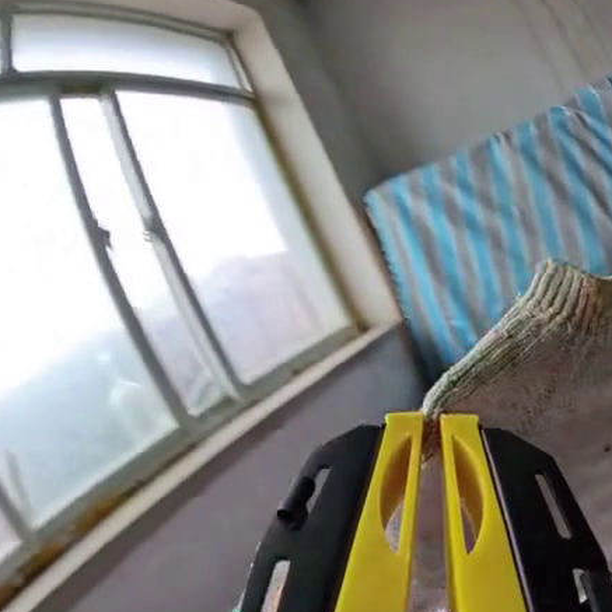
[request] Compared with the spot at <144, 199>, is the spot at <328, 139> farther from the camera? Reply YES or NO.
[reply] YES
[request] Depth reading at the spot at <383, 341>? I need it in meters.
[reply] 1.70 meters
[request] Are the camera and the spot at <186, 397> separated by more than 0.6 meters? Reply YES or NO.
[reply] YES
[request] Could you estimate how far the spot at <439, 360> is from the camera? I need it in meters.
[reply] 1.74 meters
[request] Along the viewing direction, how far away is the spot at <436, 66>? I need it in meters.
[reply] 1.96 meters
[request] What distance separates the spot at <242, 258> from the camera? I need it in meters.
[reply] 1.75 meters
